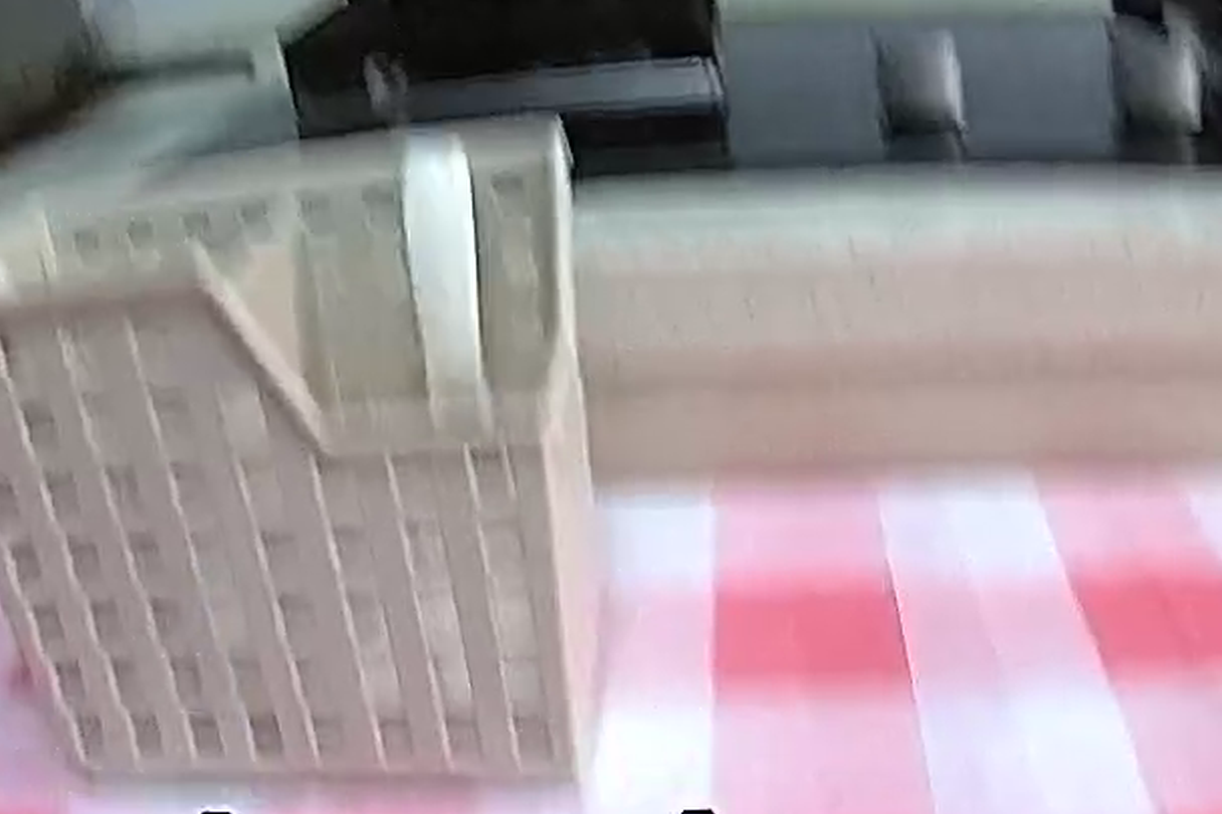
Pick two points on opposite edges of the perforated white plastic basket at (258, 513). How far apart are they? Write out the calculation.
Physical size ≈ 16.0 cm
Edges: (227, 167), (273, 772)
Size in pixels = sqrt((273 - 227)^2 + (772 - 167)^2) = 607 px
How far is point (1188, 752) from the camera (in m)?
0.28
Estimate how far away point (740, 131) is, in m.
0.47
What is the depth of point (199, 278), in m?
0.24
